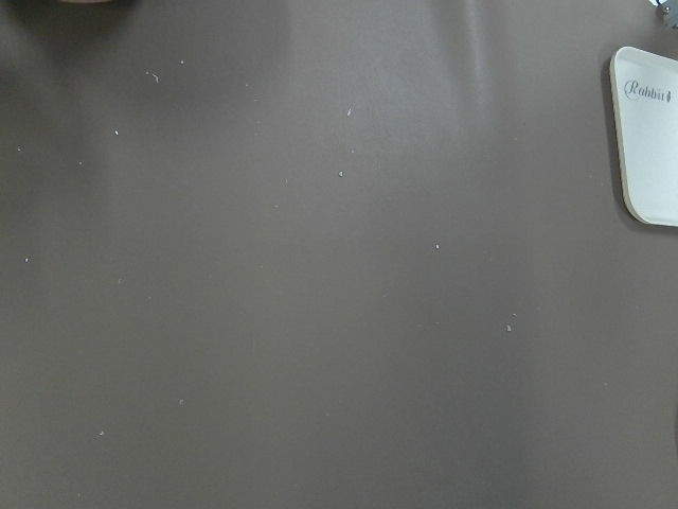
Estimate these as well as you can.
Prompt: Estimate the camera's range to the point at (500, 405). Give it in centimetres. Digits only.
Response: 46.4

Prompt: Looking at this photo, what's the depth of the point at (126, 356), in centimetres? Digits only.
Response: 34.9

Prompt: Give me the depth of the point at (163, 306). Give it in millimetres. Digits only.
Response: 363

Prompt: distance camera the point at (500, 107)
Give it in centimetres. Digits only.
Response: 52.0

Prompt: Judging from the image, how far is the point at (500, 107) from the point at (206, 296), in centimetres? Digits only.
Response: 36.0

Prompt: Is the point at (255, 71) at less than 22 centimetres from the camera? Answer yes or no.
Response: no

